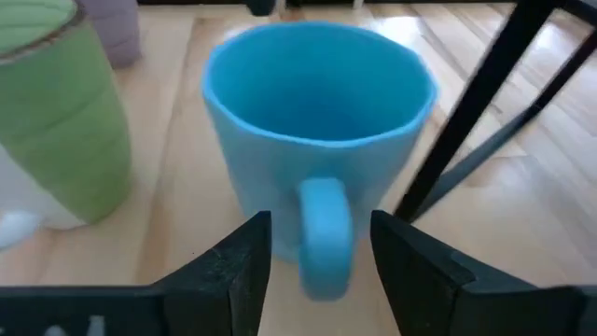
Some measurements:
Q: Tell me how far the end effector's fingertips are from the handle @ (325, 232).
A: 2.3 centimetres
